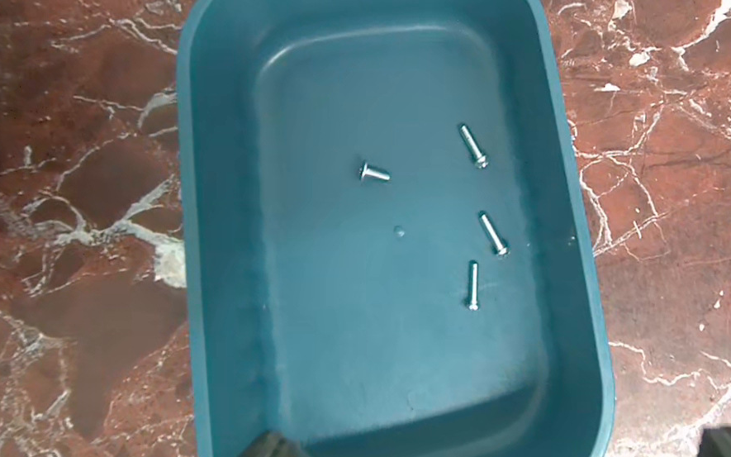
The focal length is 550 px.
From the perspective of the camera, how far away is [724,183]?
0.948 feet

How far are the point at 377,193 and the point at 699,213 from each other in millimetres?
184

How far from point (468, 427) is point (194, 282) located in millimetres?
148

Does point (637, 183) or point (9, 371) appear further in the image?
point (9, 371)

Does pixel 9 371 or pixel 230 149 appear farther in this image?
pixel 9 371

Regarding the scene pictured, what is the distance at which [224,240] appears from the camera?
0.893ft

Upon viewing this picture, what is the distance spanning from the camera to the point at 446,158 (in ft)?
0.991

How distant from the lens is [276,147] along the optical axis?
310mm

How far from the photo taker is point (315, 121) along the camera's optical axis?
30.9 cm

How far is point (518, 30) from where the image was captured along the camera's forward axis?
26.2 centimetres

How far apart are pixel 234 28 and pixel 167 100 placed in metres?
0.066

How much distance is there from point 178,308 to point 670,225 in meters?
0.265

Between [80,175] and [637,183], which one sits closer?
[637,183]

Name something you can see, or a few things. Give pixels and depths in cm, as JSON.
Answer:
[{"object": "storage box", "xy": [374, 355], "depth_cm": 30.0}]

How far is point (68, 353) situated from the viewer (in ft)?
1.045

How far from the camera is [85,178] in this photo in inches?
12.75

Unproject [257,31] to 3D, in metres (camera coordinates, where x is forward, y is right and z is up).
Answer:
(0.292, -0.053, 0.095)

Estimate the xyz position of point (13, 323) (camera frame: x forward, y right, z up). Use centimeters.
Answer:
(32.2, -16.2, -3.8)
